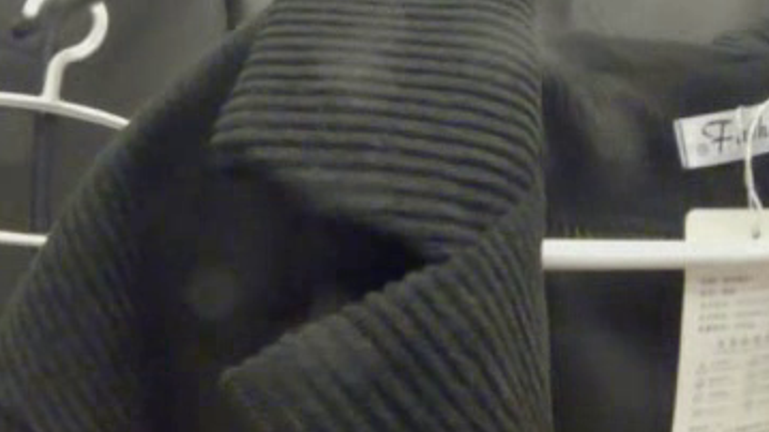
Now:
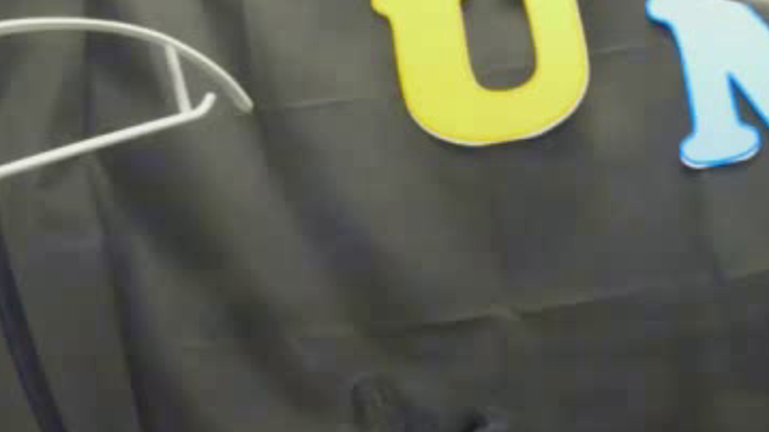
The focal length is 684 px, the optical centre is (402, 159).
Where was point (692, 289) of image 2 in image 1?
out of view
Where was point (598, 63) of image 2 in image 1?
hidden
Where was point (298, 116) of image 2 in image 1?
hidden
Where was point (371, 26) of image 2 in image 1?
hidden
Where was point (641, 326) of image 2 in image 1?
out of view
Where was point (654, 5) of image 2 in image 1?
out of view
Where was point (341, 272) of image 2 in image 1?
hidden
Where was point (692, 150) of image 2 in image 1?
out of view
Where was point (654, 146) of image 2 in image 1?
hidden
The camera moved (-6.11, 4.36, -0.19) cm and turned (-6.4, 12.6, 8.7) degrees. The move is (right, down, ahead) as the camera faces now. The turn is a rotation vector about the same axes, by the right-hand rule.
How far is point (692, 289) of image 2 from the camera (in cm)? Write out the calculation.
In image 1: out of view, so can't triangulate
Depth by eye ≈ 81.4 cm
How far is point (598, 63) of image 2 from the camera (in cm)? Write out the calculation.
In image 1: hidden, so can't triangulate
Depth by eye ≈ 90.4 cm
